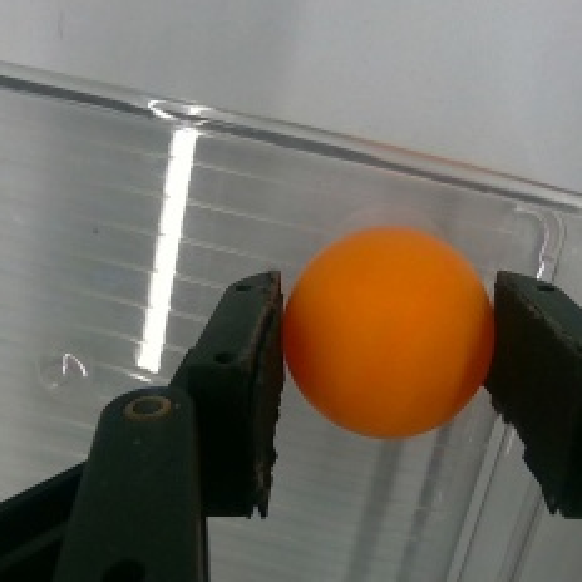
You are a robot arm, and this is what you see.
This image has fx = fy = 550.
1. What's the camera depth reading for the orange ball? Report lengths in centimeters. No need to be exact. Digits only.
8
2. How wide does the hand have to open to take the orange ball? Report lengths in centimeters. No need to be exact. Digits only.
3
